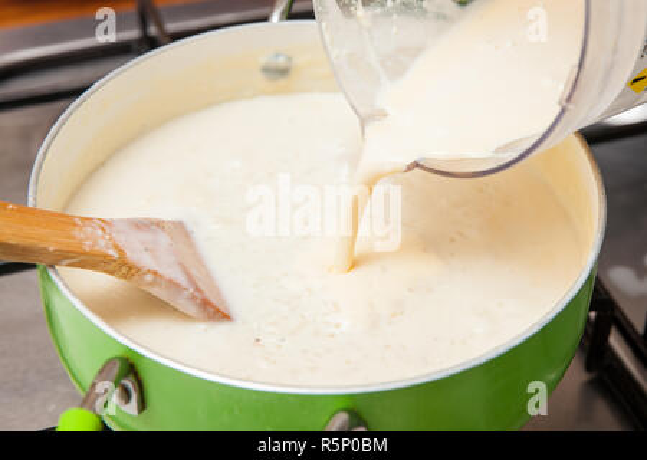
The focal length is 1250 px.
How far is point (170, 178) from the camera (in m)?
0.611
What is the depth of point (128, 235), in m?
0.518
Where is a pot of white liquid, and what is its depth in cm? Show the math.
Position in the image: (292, 314)
Opposite edges: (33, 180), (581, 331)
Span in pixels = sqrt((581 - 33)^2 + (331 - 180)^2) = 568 px
Physical span ≈ 25.0 cm
Depth = focal length * physical span / span in pixels = 1250 * 25.0 / 568 = 55.0 cm
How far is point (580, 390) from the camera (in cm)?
57.9
